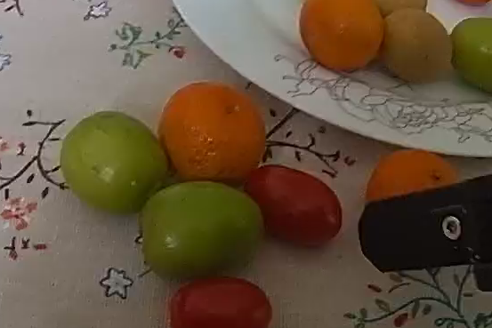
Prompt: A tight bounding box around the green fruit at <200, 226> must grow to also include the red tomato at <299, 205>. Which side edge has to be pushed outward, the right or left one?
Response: Right.

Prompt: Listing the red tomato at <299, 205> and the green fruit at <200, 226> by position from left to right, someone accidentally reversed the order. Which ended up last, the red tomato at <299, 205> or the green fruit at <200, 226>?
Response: The green fruit.

